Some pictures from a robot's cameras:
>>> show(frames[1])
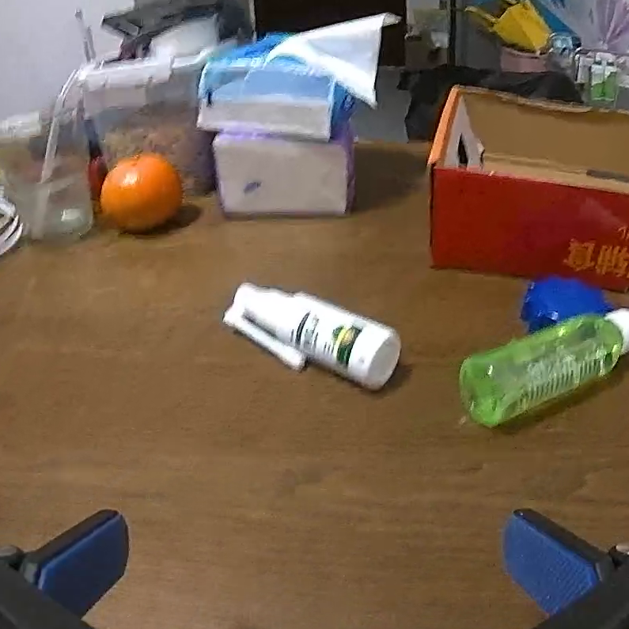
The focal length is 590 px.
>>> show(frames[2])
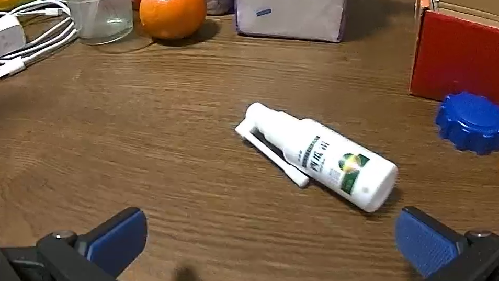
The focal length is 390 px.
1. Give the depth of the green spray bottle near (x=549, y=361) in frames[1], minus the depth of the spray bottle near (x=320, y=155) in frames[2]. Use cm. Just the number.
5
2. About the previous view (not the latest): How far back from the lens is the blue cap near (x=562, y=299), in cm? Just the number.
31
